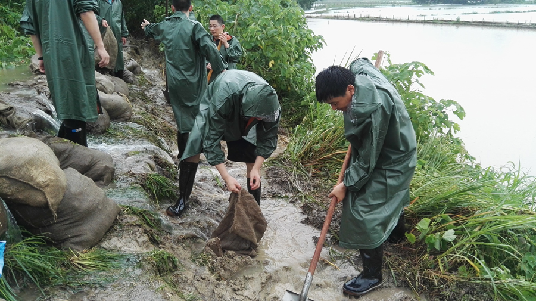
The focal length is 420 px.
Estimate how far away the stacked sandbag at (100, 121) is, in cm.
449.6
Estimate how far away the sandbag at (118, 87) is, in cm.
599.2
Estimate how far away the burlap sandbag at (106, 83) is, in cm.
525.8
